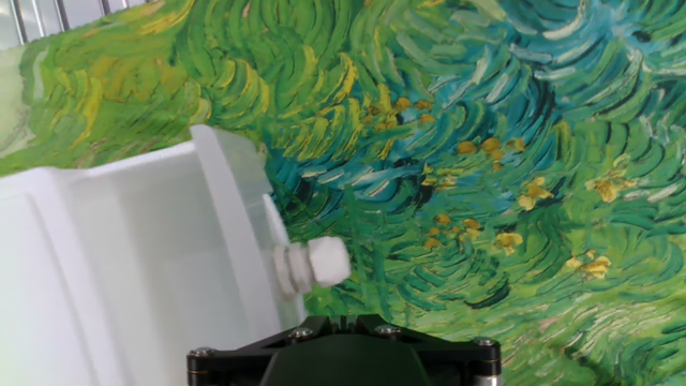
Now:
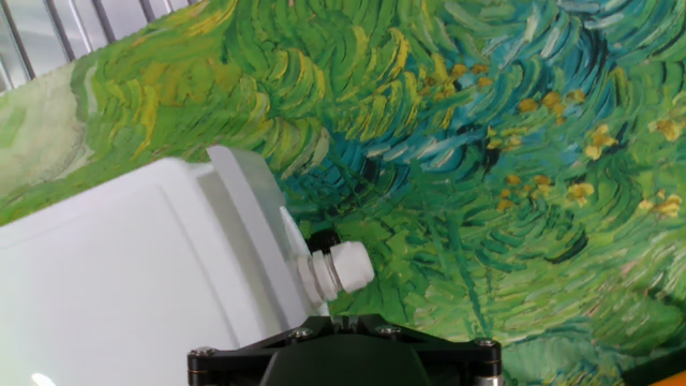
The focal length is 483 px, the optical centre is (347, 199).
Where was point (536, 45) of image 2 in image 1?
[483, 88]
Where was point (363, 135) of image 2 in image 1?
[301, 155]
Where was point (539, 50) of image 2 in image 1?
[485, 94]
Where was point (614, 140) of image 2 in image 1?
[549, 194]
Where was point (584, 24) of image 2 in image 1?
[534, 73]
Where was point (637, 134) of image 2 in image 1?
[573, 190]
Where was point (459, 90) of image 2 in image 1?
[400, 123]
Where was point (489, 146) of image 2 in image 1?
[424, 183]
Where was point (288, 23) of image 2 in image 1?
[240, 33]
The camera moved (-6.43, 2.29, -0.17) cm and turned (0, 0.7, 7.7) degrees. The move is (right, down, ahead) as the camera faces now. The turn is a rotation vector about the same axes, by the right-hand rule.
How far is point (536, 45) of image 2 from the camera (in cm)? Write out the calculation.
Match in image 1: (483, 88)
Lens distortion: small
Without the rotation = (483, 88) rotated by (0, -0.7, -7.7) degrees = (461, 72)
Parallax in x = 461 - 536 = -75 px
Pixels from centre = 461 - 347 = 114 px
Depth = (focal length * move right - pixels from centre * move ahead) / parallax = (483 * (-6.43) - 114 * (-0.17)) / (-75) = (-3105.69 - (-19.38)) / (-75) = -3086.31 / (-75) = 41.2 cm
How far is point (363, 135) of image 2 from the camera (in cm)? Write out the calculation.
Match in image 1: (301, 155)
Lens distortion: small
Without the rotation = (301, 155) rotated by (0, -0.7, -7.7) degrees = (290, 162)
Parallax in x = 290 - 363 = -73 px
Pixels from centre = 290 - 347 = -57 px
Depth = (focal length * move right - pixels from centre * move ahead) / parallax = (483 * (-6.43) - (-57) * (-0.17)) / (-73) = (-3105.69 - 9.69) / (-73) = -3115.38 / (-73) = 42.7 cm
